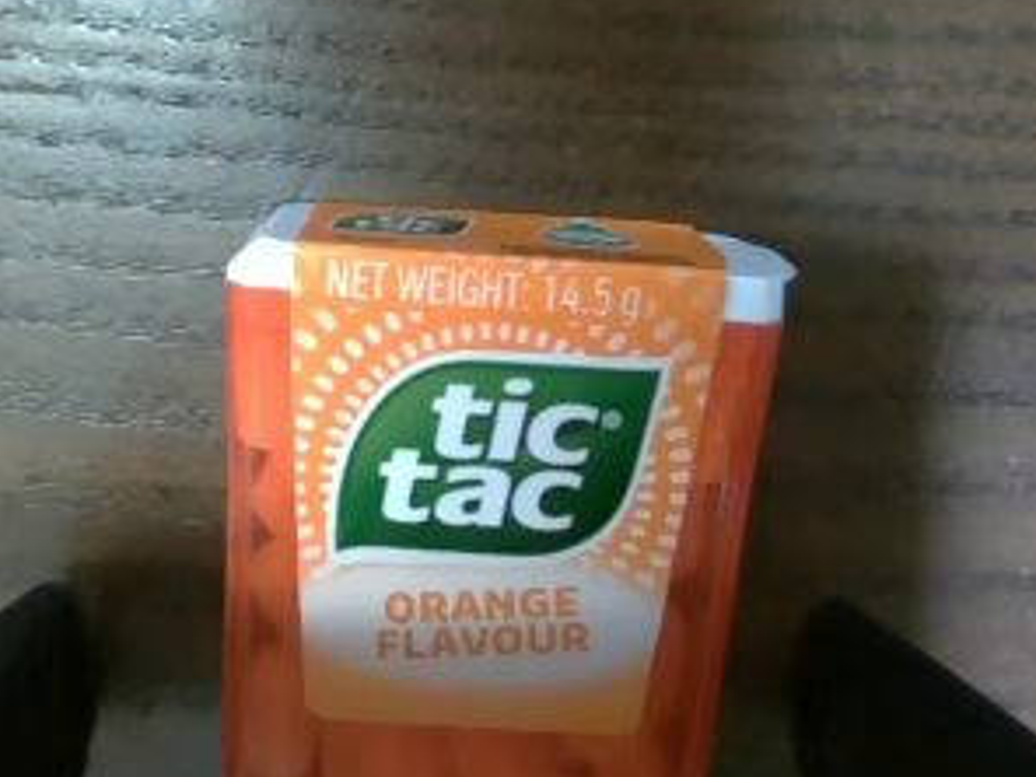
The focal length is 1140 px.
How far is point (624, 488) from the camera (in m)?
0.075
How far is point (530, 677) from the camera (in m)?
0.077
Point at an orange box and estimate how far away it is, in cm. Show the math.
Position in the image: (502, 365)
Endpoints: (230, 538), (741, 543)
Span in pixels = sqrt((741 - 230)^2 + (543 - 538)^2) = 511 px
True span: about 3.4 cm
Distance from the camera = focal length * true span / span in pixels = 1140 * 3.4 / 511 = 7.6 cm
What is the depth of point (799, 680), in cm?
9.1
